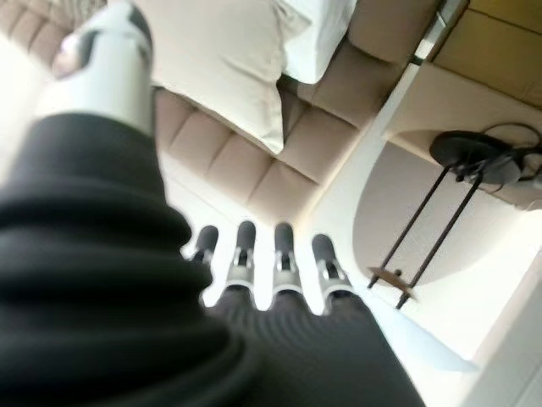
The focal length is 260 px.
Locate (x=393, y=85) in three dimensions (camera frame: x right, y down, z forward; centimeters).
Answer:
(36.0, -25.8, 68.5)

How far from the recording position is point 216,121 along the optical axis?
89.7 centimetres

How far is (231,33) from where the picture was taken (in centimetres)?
60.2

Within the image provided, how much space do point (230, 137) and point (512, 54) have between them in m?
0.666

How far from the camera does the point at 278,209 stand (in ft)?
2.666

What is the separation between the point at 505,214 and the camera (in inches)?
26.50

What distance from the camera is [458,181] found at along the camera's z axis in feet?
2.068

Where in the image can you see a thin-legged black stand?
(487,161)

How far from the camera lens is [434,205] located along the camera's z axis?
27.54 inches

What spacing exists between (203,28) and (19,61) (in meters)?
1.307

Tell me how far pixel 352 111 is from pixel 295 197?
28.4cm

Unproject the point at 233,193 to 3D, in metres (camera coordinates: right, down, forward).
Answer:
(-0.063, 0.023, 0.871)

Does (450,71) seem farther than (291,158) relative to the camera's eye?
No

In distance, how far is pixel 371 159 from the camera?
76.6 cm

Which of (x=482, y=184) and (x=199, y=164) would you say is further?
(x=199, y=164)

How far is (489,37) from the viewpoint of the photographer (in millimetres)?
455

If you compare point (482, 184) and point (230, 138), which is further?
point (230, 138)

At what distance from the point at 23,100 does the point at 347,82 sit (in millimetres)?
1510
